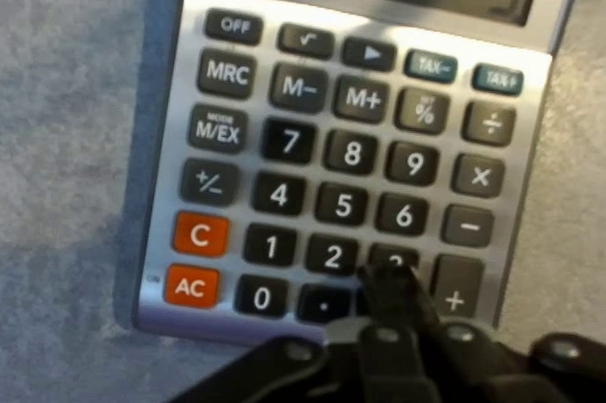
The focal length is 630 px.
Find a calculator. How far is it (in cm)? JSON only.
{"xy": [369, 34], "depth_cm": 16.5}
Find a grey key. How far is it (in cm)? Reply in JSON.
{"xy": [209, 182], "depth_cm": 16.7}
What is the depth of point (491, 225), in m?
0.176
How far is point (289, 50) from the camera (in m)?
0.164
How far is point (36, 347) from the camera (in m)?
0.179
